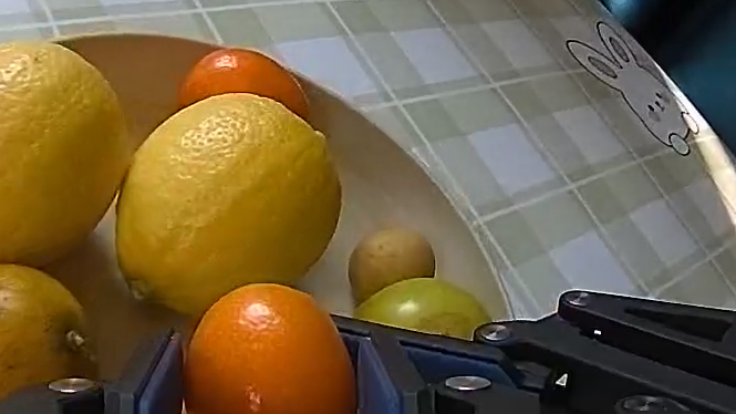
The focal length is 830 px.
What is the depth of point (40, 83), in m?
0.193
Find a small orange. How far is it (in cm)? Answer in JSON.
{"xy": [269, 366], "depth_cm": 14.1}
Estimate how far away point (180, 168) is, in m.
0.205
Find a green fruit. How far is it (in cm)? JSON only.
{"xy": [422, 306], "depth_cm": 21.7}
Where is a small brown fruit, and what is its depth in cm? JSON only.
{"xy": [394, 259], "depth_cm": 25.0}
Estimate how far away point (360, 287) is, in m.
0.254
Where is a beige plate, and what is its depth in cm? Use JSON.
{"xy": [395, 185], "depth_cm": 28.1}
